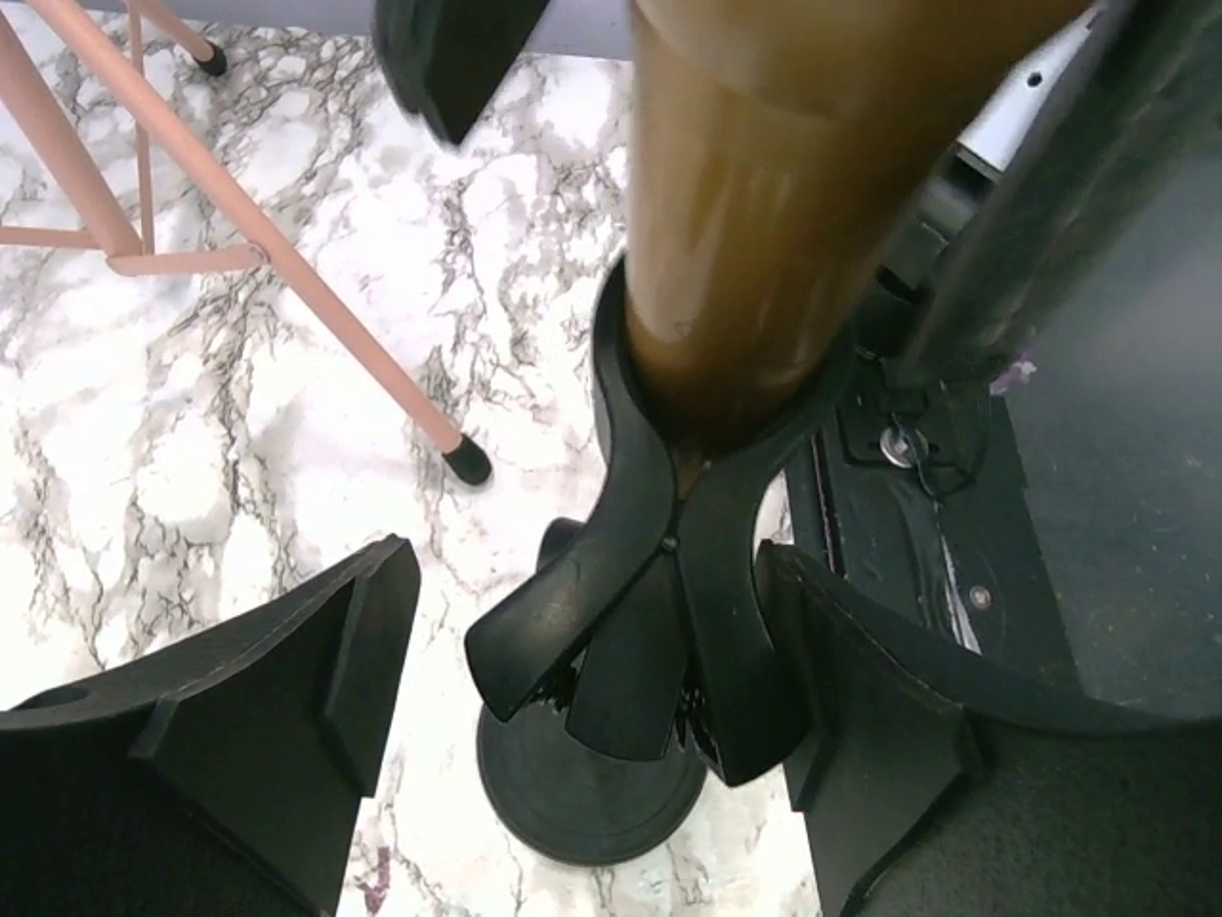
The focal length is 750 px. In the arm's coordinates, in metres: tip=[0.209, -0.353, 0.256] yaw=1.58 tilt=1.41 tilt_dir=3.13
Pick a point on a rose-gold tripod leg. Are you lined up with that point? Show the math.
Rose-gold tripod leg: pixel (281, 249)
Going straight down, the gripper lands at: (583, 562)
Gap right in the picture ≈ -0.128 m
Gap up in the picture ≈ 0.183 m
Picture right, in the arm's axes = (cos(yaw), sin(yaw)) = (cos(1.58), sin(1.58)) = (-0.009, 1.000)
Picture up, in the arm's axes = (-sin(yaw), cos(yaw)) = (-1.000, -0.009)
Move = gap right × picture right + gap up × picture up = -0.128 × (-0.009, 1.000) + 0.183 × (-1.000, -0.009) = (-0.182, -0.130) m
Target = tip + move = (0.209, -0.353) + (-0.182, -0.130) = (0.027, -0.483) m
Length of the move = √((-0.182)² + (-0.130)²) = 0.224 m
Lined up (within 0.02 m)? 0.224 ≥ 0.02, so no
